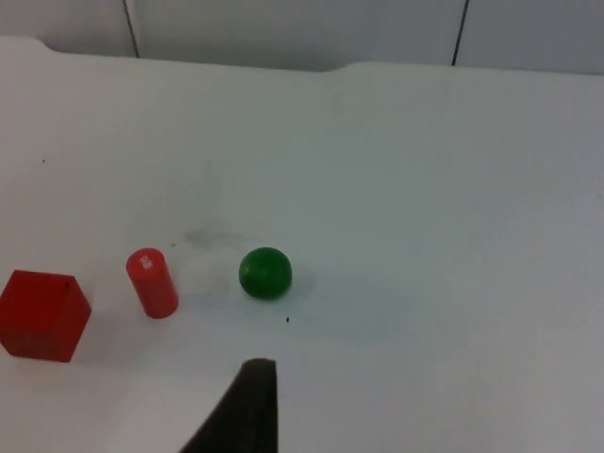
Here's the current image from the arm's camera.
Give me the depth of the cylinder. Give it in centimeters.
44.1
3 centimeters wide hole, the ball pass or not
True or false?
False
Teleop here, how wide is the cylinder so I can set the jaws? Give it in centimeters.
2.9
how far is it the ball seen at (x=265, y=273) to the cylinder seen at (x=152, y=282)
Give it in centimeters.
8.9
